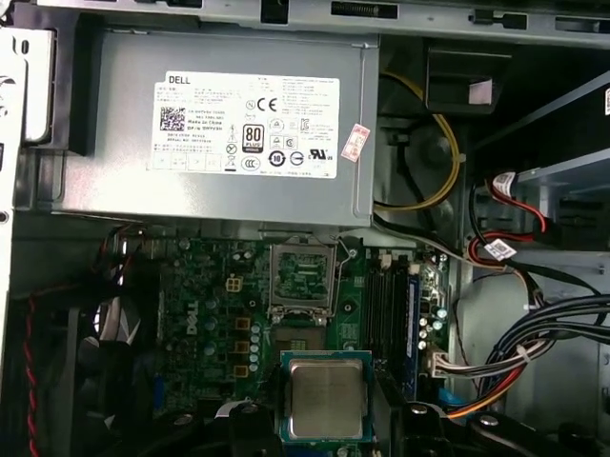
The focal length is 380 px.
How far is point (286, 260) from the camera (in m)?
0.302
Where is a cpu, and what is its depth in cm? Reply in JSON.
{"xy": [326, 395], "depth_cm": 15.3}
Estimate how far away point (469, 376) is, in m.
0.260
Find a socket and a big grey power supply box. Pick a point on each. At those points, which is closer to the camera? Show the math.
Socket: pixel (302, 333), depth ≈ 30.1 cm
Big grey power supply box: pixel (219, 123), depth ≈ 15.8 cm
Compare the depths: 15.8 < 30.1
Closer: big grey power supply box
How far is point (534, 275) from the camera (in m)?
0.278
